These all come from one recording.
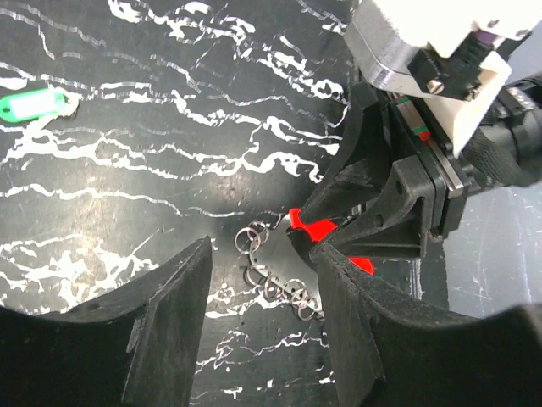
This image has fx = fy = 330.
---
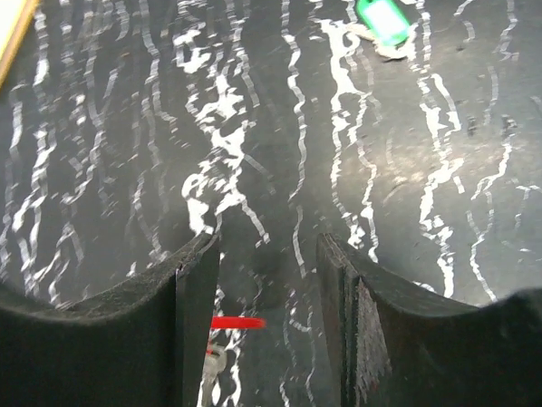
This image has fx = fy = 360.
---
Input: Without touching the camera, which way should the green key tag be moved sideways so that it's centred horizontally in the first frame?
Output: right
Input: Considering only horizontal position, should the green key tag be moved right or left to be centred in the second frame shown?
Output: left
